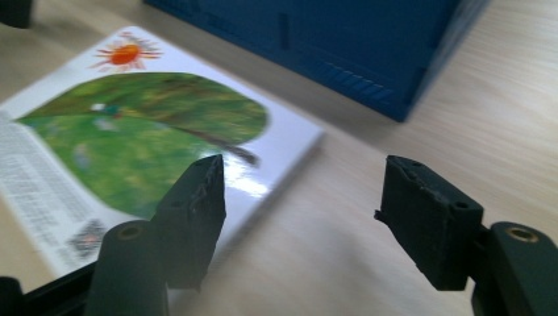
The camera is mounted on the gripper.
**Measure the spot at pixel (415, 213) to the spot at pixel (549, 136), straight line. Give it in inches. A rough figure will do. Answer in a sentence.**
A straight line from the spot at pixel (415, 213) to the spot at pixel (549, 136) would be 6 inches long.

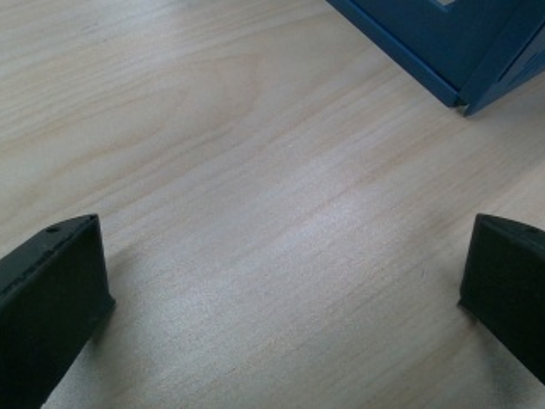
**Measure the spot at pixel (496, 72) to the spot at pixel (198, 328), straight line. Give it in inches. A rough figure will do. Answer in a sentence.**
A straight line from the spot at pixel (496, 72) to the spot at pixel (198, 328) would be 4 inches long.

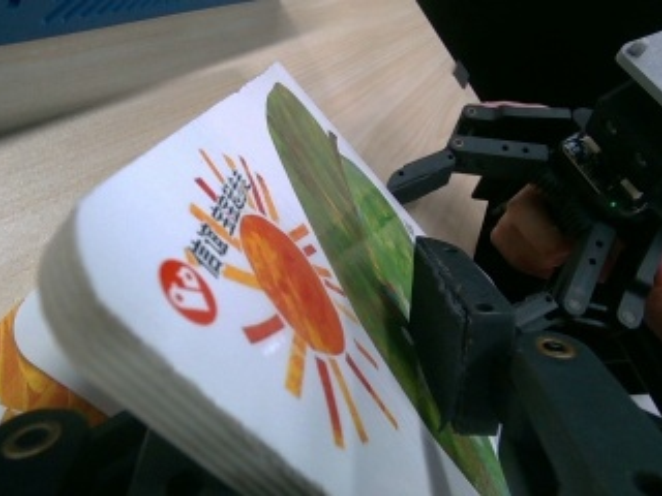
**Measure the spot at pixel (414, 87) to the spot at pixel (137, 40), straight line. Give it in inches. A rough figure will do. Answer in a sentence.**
A straight line from the spot at pixel (414, 87) to the spot at pixel (137, 40) would be 10 inches long.

